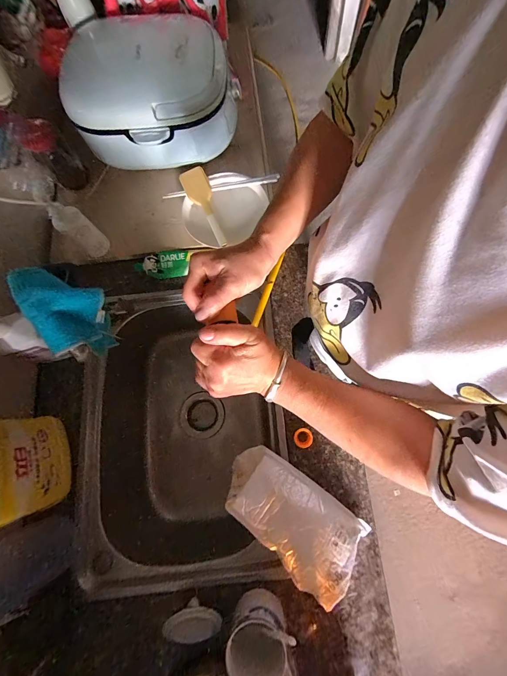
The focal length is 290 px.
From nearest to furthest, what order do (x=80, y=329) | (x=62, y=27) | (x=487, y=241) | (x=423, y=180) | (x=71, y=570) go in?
(x=487, y=241), (x=423, y=180), (x=80, y=329), (x=71, y=570), (x=62, y=27)

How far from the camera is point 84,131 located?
0.555m

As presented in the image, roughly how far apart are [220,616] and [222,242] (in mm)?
623

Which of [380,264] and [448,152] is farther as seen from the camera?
[380,264]

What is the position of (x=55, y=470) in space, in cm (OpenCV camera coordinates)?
(-32.1, 21.5, 51.8)

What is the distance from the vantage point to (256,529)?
0.474m

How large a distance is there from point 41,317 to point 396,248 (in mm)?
386

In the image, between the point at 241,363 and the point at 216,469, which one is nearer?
the point at 241,363

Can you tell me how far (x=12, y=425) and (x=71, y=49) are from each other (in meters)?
0.718

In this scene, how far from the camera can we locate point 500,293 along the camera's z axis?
0.494 feet

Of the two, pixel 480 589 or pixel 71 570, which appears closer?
pixel 71 570

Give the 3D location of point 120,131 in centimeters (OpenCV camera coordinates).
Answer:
(-24.9, -39.2, 54.8)

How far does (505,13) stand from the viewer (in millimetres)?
124

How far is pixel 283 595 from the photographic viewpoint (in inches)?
19.98

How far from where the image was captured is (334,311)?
0.304 meters

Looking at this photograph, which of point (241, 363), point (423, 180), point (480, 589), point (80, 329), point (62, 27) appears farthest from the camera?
point (480, 589)

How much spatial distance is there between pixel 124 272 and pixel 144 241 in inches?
3.16

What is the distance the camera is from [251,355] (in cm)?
29.5

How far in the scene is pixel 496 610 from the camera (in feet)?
3.233

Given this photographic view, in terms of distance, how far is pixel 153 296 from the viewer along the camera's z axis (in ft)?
2.056

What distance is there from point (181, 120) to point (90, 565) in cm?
79.2

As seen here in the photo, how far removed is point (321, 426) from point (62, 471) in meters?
0.467

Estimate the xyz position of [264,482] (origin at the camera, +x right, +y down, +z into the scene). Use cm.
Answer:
(2.0, 23.0, 48.5)
